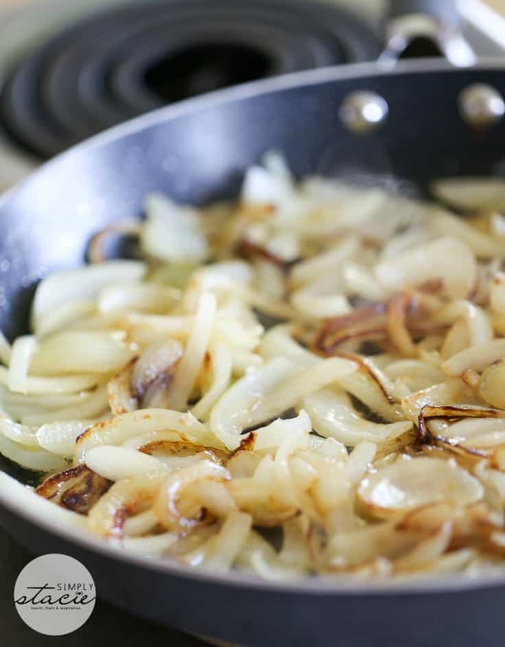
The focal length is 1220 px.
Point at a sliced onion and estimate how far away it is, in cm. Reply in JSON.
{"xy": [144, 429], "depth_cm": 43.4}
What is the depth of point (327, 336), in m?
0.498
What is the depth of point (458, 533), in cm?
37.7
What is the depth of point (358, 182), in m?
0.599
